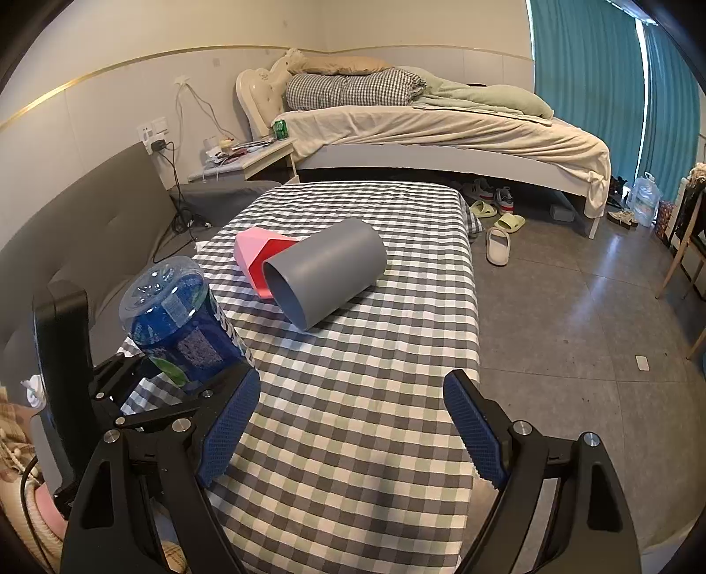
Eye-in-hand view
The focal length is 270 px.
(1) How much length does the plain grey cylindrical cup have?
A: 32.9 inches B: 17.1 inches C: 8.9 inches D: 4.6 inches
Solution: D
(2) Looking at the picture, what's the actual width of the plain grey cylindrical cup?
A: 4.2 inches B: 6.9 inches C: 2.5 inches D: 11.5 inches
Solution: C
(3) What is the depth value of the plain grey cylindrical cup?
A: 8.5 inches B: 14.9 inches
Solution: A
